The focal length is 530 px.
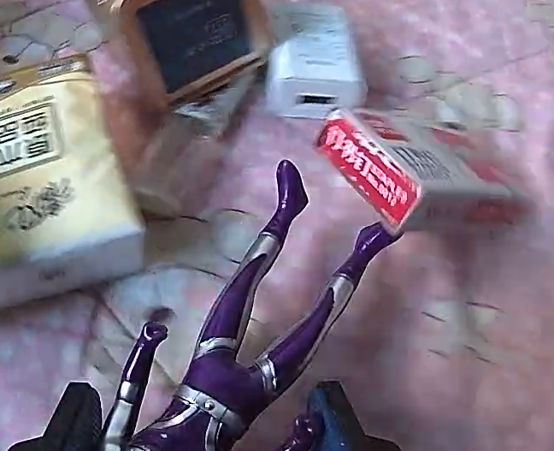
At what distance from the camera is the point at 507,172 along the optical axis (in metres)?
0.186

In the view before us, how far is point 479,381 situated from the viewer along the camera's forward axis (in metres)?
0.147

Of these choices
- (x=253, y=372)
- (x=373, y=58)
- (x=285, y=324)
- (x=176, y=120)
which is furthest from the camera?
(x=373, y=58)

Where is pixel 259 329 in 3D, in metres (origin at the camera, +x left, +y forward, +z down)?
(0.005, 0.145, 0.029)

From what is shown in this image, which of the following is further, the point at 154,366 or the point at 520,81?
the point at 520,81

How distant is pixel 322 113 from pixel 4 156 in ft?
0.353

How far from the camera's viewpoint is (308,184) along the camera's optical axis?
0.171 meters

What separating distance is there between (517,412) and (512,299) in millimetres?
38

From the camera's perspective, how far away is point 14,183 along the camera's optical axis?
12.8 centimetres

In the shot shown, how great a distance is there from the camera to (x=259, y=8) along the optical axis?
16.0 cm

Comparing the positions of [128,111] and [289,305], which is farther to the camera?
[128,111]

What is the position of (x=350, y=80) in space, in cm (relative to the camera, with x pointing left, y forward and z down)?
(-2.5, 17.3, -4.9)

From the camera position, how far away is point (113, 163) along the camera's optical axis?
13.7cm

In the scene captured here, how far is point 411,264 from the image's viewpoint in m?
0.163

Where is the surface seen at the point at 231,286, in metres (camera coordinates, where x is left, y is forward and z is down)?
(0.011, 0.129, 0.015)

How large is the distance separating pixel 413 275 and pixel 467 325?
0.024 meters

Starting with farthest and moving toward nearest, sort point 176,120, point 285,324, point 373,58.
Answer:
point 373,58
point 176,120
point 285,324

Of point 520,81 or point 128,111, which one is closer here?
point 128,111

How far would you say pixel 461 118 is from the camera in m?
0.199

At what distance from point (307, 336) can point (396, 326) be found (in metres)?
0.038

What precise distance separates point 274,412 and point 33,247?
0.076 meters

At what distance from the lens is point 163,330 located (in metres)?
0.120

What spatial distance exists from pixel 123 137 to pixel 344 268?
0.085 m
